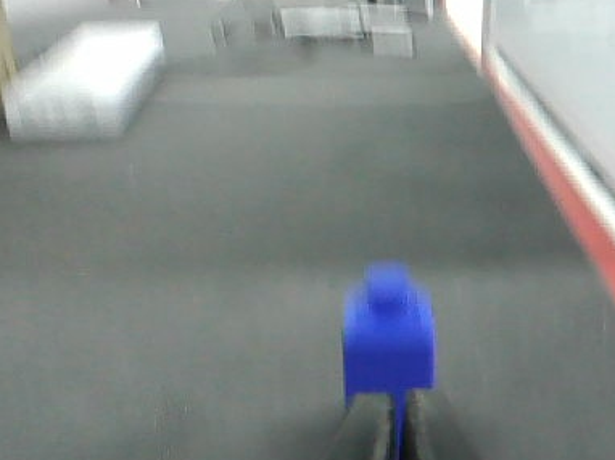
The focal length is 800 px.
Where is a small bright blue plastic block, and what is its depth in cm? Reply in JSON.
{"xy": [390, 325], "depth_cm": 39.3}
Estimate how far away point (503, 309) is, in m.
0.57
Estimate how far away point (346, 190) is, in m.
0.84
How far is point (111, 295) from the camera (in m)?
0.60
